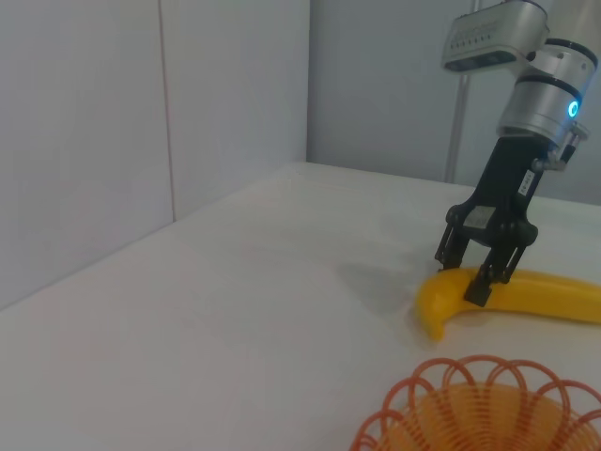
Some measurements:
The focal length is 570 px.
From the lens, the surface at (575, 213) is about 29.2 inches away.
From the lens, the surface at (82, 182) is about 21.3 inches away.
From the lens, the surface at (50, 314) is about 19.3 inches away.
